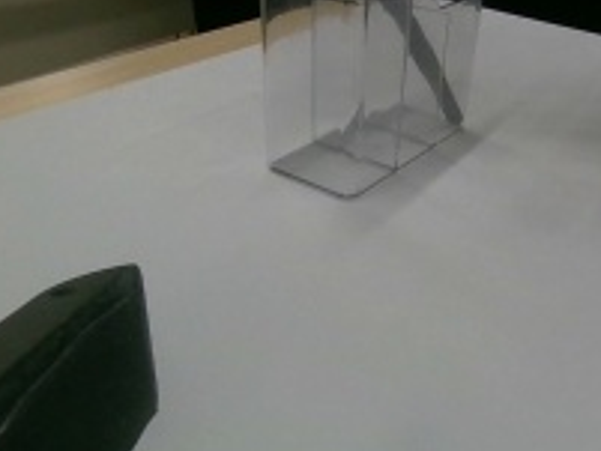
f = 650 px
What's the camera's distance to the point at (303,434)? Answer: ~20.9 cm
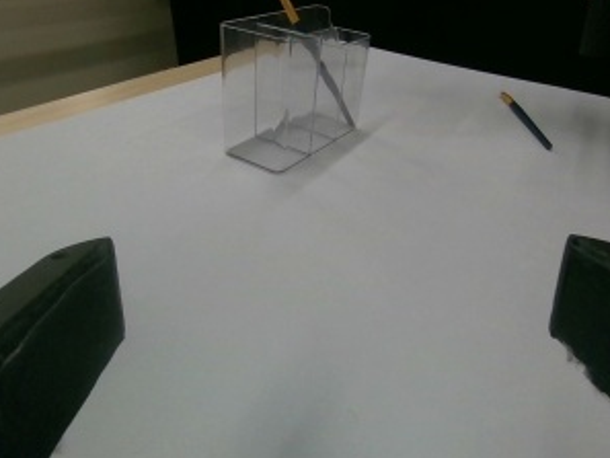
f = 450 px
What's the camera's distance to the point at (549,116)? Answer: ~49.1 cm
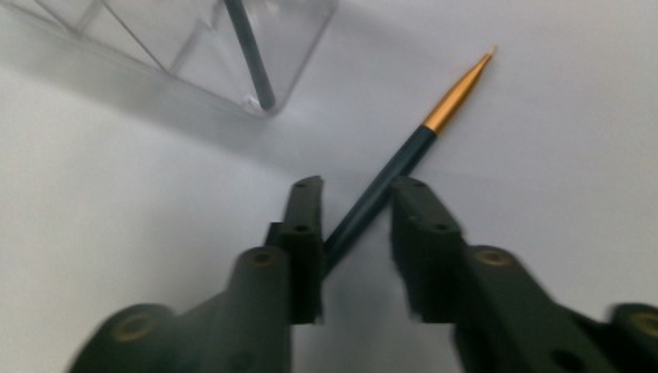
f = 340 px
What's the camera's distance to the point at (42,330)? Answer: ~10.4 cm
